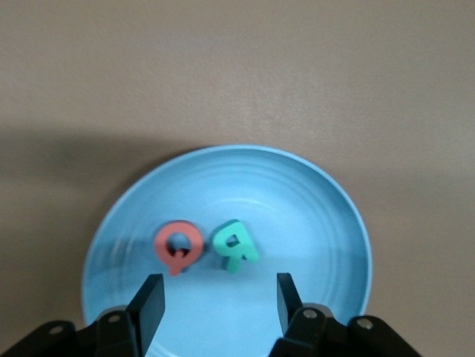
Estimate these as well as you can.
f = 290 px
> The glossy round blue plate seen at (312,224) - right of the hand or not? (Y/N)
Y
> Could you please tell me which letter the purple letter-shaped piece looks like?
There is no purple piece; the two letter-shaped pieces are red and green, resembling a Q and an R.
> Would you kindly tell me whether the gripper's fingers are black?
Yes, the gripper's fingers are black.
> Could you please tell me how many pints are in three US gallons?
24 US pints
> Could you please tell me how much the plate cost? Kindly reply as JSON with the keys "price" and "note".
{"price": null, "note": "The price can't be determined from the photo."}
